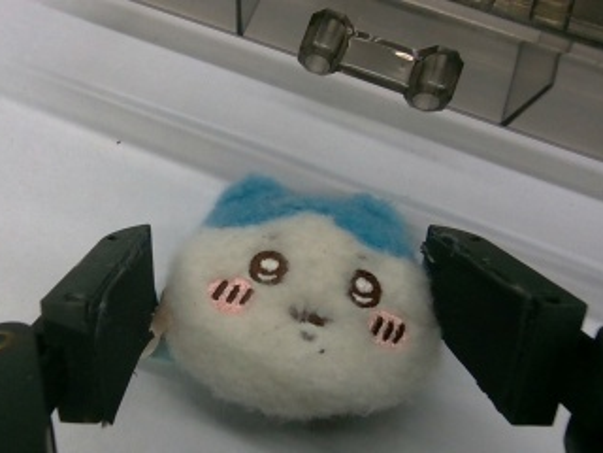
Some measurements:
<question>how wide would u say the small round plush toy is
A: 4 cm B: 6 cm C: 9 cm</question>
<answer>B: 6 cm</answer>
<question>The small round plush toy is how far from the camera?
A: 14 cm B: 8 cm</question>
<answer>B: 8 cm</answer>
